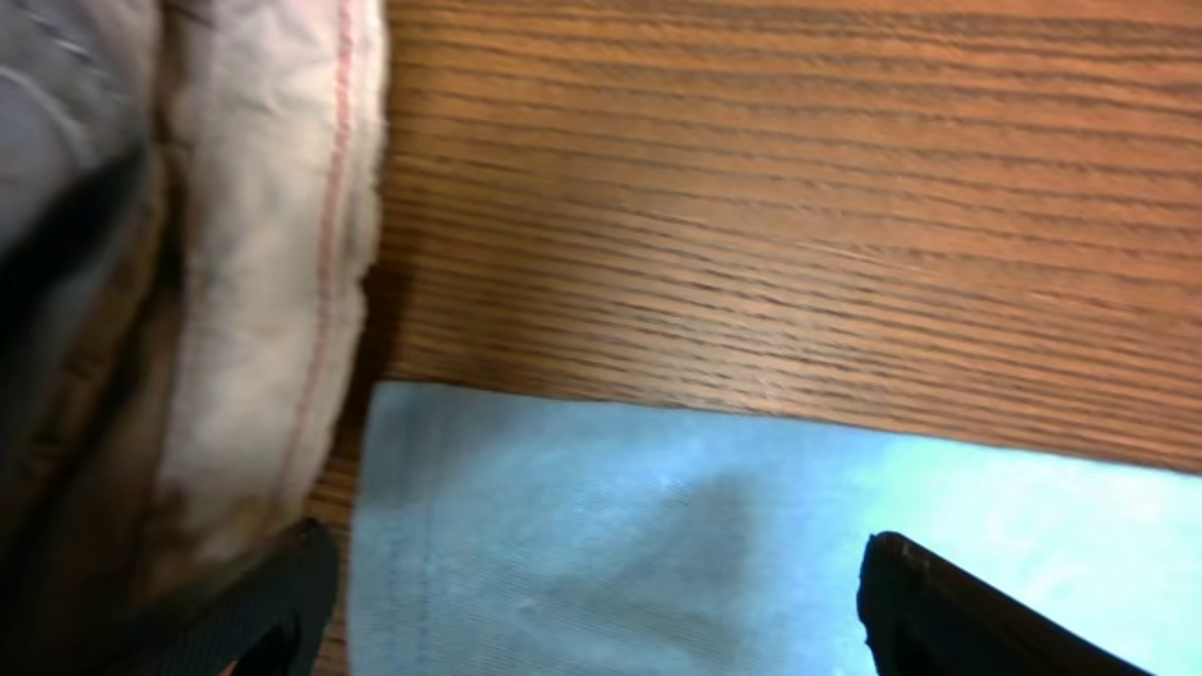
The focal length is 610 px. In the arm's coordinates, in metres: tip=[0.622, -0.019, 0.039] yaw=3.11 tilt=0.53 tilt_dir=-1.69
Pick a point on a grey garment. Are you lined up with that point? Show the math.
Grey garment: pixel (598, 537)
Where the gripper would land: (589, 505)
Offset right in the image ≈ 0.002 m
Offset up in the image ≈ -0.007 m
Image right, in the arm's axes = (cos(yaw), sin(yaw)) = (cos(3.11), sin(3.11)) = (-1.000, 0.032)
Image up, in the arm's axes = (-sin(yaw), cos(yaw)) = (-0.032, -1.000)
Move = offset right × image right + offset up × image up = 0.002 × (-1.000, 0.032) + (-0.007) × (-0.032, -1.000) = (-0.002, 0.007) m
New position = tip + move = (0.622, -0.019) + (-0.002, 0.007) = (0.620, -0.012) m
Length of the move = √((-0.002)² + 0.007²) = 0.007 m
Lined up (within 0.02 m)? 0.007 < 0.02, so yes
